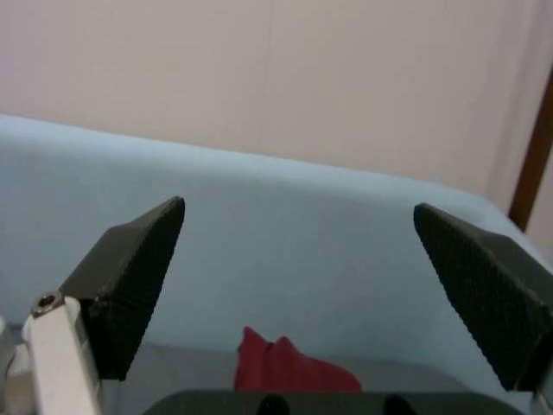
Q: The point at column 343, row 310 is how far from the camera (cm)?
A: 74.5 centimeters
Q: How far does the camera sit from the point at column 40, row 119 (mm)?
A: 702 millimeters
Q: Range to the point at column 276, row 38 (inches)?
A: 28.6 inches
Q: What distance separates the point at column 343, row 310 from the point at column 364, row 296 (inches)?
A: 2.4 inches
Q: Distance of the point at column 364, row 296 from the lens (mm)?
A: 741 millimeters
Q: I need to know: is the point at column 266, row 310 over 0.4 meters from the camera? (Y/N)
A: Y
